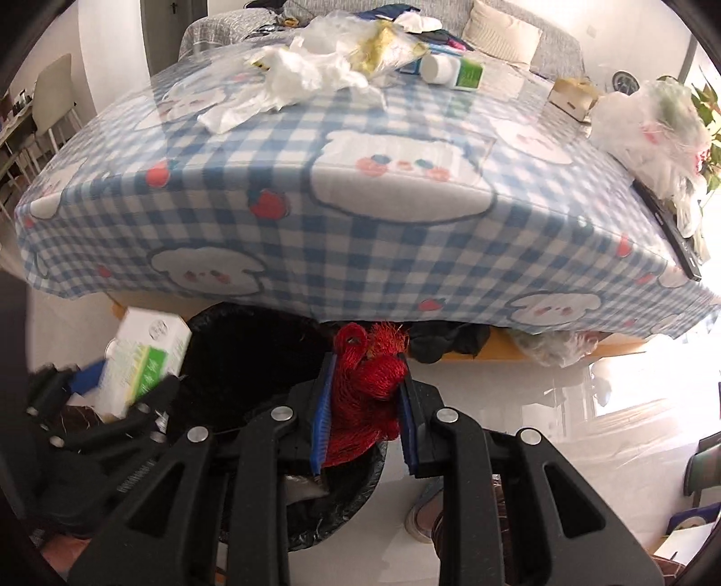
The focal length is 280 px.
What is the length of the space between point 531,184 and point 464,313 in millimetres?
138

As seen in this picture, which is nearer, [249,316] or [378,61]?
[378,61]

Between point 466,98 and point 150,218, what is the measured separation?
0.32 metres

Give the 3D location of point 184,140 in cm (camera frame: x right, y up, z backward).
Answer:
(-12.9, 10.8, -14.2)

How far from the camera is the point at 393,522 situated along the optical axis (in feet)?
1.29

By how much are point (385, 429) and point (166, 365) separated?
14.9cm

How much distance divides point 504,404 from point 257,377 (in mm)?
511

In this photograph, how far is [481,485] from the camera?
1.85 inches

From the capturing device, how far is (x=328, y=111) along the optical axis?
169 mm

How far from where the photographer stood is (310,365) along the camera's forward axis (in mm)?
339

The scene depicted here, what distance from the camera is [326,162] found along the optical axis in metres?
0.13

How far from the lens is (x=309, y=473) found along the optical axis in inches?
2.40

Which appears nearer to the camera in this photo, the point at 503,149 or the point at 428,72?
the point at 503,149

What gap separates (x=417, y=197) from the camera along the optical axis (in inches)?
5.50

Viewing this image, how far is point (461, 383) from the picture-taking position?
0.55m

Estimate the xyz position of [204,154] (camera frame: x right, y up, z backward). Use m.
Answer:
(-0.099, 0.085, -0.132)

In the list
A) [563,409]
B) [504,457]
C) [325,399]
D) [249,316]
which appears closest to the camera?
[504,457]

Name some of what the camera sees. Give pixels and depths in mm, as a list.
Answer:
- black-lined trash bin (253, 343): 341 mm
- counter (361, 217): 151 mm
